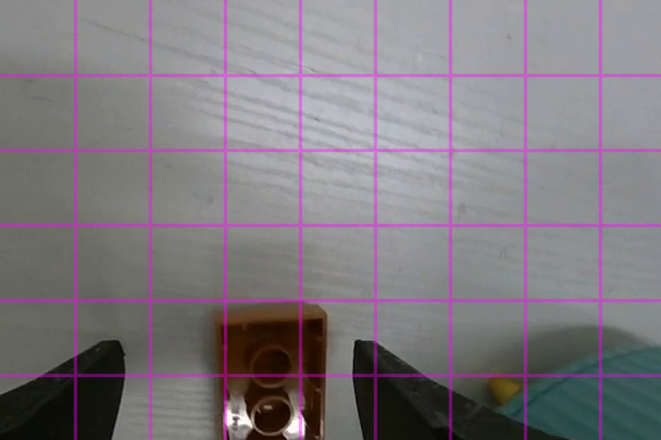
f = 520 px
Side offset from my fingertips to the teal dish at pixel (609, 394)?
10.3 cm to the right.

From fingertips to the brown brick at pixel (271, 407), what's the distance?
2.3 cm.

